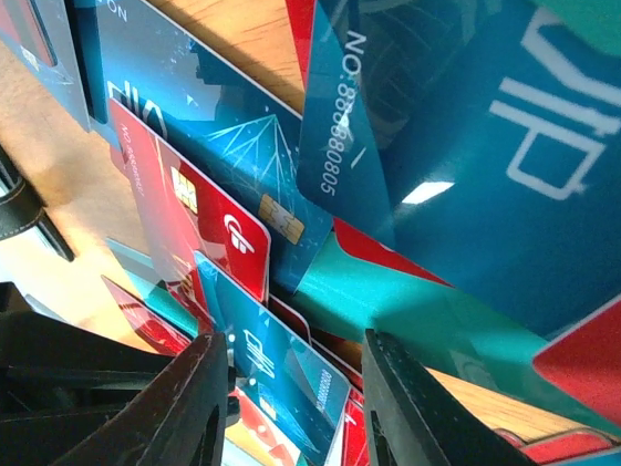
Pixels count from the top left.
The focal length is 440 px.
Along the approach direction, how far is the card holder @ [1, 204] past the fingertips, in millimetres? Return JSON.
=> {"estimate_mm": 118}
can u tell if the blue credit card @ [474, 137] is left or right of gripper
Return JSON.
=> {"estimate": "right"}
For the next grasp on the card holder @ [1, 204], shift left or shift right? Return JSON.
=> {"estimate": "left"}
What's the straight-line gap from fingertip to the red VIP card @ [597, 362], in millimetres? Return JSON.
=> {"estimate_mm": 56}
